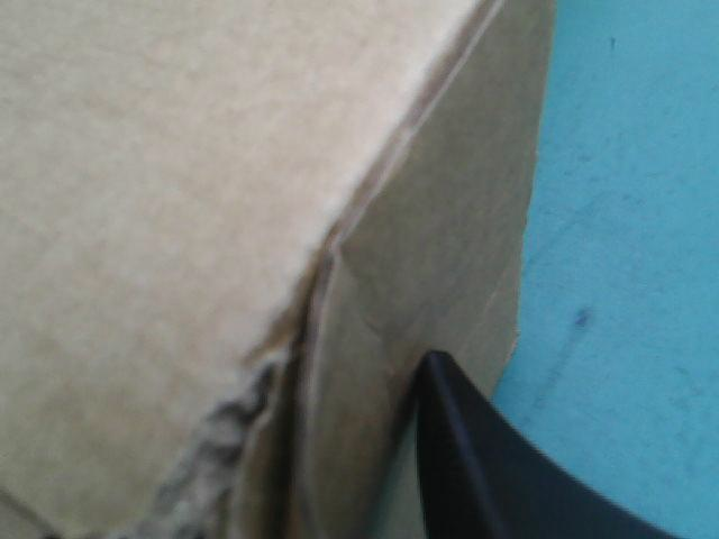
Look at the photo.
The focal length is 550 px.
> With the surface at (x=247, y=199) as zero, what's the depth of the surface at (x=584, y=19)?
8.5 inches behind.
> For this image, determine the depth of the surface at (x=600, y=116).
About 10.4 inches.
> I want the one farther from the camera, the surface at (x=676, y=201) or the surface at (x=136, y=148).
The surface at (x=676, y=201) is the farther one.
